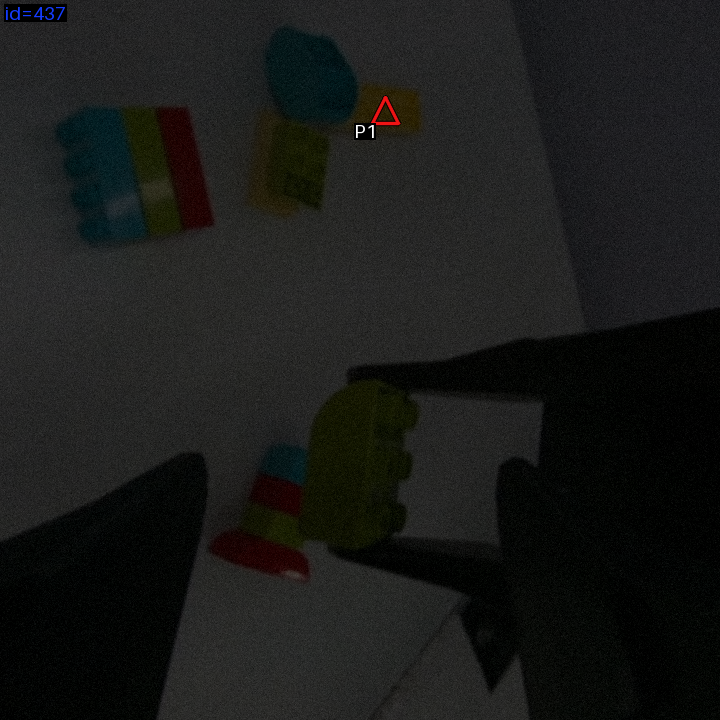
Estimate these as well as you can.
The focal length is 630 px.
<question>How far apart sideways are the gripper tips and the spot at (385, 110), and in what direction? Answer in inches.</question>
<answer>0.6 in to the right</answer>
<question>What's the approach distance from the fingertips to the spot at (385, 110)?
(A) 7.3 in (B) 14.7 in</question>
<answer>B</answer>
